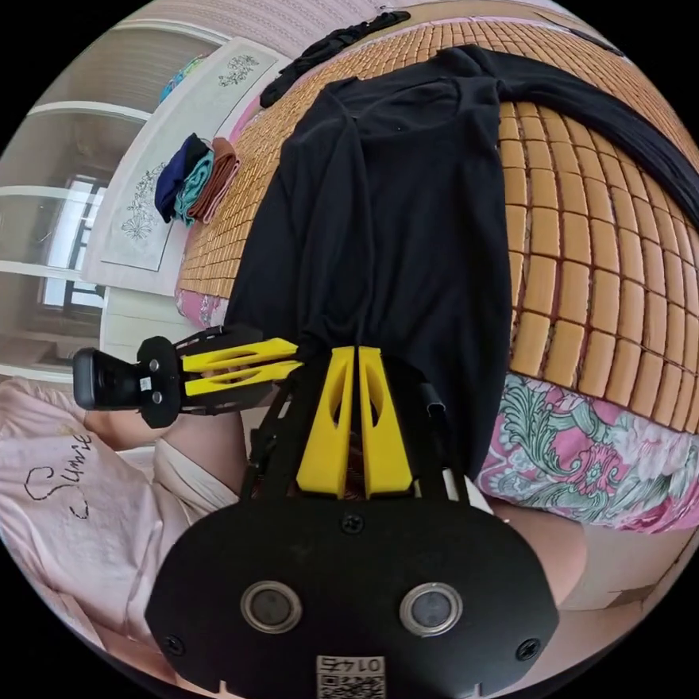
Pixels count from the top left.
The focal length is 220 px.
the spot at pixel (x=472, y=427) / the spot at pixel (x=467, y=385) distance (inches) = 1.1
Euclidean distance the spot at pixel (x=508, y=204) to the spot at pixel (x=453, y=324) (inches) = 4.1
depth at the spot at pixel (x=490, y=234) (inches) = 4.8
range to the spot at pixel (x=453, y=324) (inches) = 5.5
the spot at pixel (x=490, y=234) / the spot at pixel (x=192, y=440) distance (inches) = 19.3
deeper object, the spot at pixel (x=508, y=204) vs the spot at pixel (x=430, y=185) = spot at pixel (x=430, y=185)
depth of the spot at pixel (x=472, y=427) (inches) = 5.0
